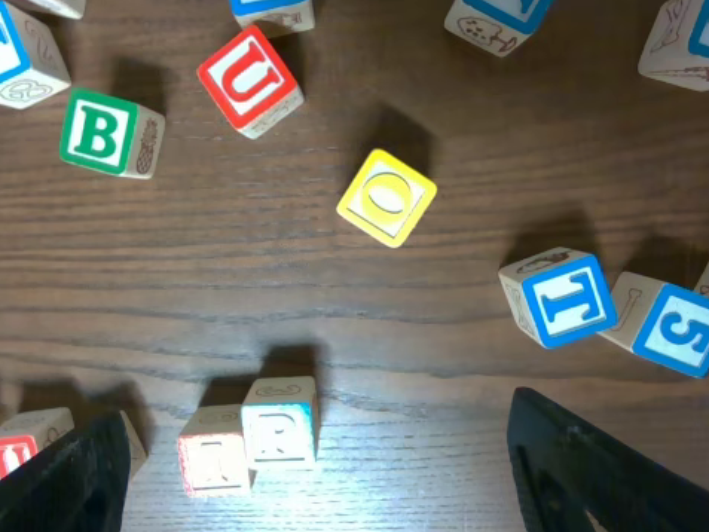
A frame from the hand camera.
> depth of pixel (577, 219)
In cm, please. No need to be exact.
It's roughly 22 cm from the lens.
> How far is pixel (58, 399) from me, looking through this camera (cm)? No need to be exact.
It's roughly 23 cm from the lens.
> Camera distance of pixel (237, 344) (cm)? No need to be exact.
Roughly 23 cm.
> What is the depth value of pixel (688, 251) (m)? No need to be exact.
It's about 0.22 m away.
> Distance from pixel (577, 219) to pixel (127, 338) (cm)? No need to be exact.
They're about 22 cm apart.
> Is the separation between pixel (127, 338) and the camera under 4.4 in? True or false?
false
